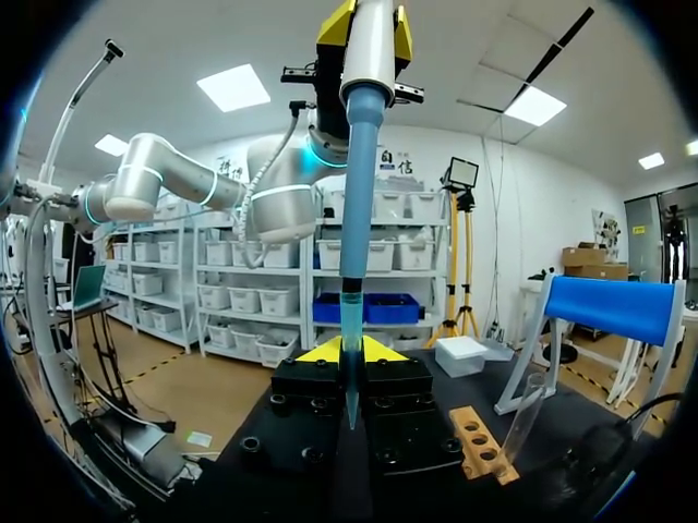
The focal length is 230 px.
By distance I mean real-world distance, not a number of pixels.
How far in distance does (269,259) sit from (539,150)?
3847 millimetres

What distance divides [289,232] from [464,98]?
2392 millimetres

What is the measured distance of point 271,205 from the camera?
33.8cm

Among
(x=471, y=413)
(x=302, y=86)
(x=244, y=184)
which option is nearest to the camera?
(x=471, y=413)

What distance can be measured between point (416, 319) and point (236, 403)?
152.7 centimetres

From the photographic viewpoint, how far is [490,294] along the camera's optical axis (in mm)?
2288

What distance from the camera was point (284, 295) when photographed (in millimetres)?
1838

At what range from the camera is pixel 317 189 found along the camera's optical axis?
222.1 centimetres

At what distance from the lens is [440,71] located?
1.427 m

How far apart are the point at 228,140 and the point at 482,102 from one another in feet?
10.234

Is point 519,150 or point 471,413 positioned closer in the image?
point 471,413

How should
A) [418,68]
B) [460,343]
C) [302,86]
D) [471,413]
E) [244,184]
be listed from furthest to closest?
[302,86] > [418,68] > [244,184] > [460,343] > [471,413]

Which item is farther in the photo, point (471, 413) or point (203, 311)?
point (203, 311)

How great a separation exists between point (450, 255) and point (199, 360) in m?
2.550

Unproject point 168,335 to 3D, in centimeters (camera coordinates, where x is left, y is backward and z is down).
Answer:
(216.9, -191.9, 94.9)

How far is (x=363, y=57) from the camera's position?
0.253ft

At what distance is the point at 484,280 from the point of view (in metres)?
2.299

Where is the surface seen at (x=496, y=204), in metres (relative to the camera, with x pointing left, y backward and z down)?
(-1.716, -2.333, -0.598)

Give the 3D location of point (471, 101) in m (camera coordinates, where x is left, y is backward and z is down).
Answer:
(-1.214, -1.752, -1.568)

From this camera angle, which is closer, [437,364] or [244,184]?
[437,364]

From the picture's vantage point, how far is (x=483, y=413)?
0.309 meters

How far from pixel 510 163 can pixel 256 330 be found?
3.613 m

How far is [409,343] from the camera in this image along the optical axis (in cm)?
195.9
